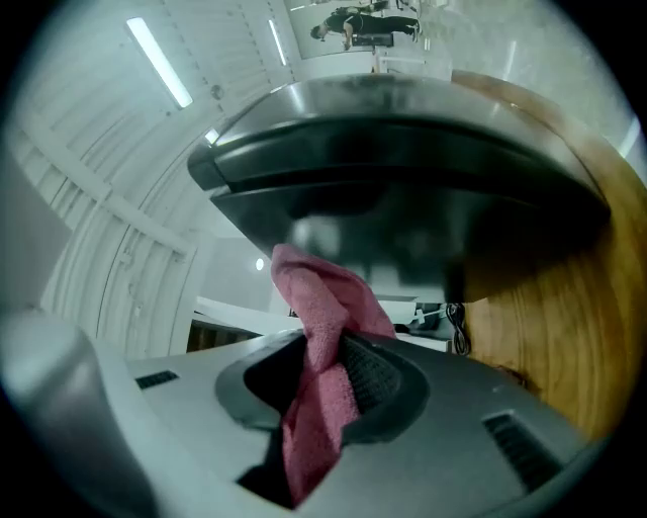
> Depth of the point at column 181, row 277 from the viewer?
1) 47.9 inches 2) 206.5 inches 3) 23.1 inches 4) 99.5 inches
1
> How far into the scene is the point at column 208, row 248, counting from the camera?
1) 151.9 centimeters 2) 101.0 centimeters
1
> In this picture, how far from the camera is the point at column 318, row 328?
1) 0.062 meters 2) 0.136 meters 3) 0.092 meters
3
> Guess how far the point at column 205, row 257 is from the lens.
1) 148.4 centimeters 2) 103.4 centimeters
1
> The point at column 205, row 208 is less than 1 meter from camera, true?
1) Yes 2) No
2
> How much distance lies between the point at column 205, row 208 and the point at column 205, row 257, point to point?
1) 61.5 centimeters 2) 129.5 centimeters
1
